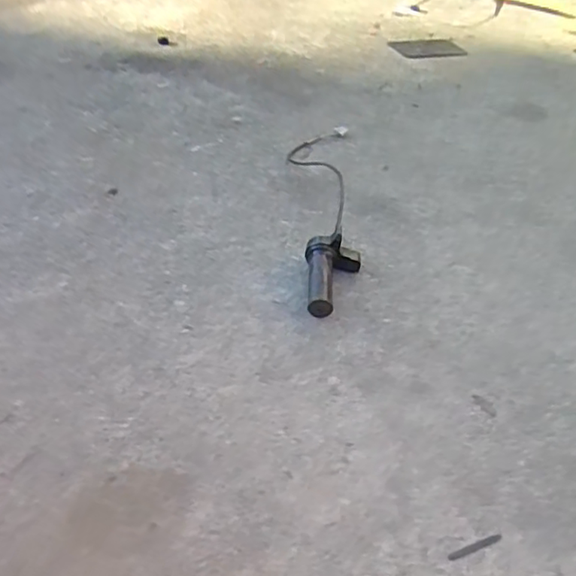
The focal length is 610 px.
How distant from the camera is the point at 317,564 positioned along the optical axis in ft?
1.881

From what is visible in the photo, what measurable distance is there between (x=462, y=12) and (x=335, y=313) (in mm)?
1231

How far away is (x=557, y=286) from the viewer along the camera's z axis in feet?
2.947

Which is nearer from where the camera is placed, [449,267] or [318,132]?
[449,267]

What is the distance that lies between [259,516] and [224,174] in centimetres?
60.0

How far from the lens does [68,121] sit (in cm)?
112.3

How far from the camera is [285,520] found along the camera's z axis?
60.4 centimetres

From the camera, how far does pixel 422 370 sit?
0.756 meters

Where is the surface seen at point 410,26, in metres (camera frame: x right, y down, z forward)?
(0.320, -0.684, 1.590)

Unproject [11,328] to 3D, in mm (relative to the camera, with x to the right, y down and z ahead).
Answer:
(-341, 51, 750)

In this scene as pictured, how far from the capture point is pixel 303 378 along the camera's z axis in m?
0.733

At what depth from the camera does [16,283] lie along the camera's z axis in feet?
2.666

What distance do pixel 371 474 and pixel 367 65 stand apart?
3.163ft

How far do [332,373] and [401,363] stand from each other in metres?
0.090

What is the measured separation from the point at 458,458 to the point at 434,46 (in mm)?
1123

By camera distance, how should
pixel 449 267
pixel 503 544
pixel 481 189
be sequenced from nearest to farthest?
pixel 503 544, pixel 449 267, pixel 481 189

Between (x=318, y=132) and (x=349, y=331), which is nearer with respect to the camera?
(x=349, y=331)

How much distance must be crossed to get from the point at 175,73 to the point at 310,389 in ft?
2.698

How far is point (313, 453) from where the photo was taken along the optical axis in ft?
2.174

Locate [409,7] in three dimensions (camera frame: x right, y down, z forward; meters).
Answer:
(0.330, -0.763, 1.649)

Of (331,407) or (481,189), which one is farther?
(481,189)

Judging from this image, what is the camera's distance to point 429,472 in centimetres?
65.2

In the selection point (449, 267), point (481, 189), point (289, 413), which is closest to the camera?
point (289, 413)
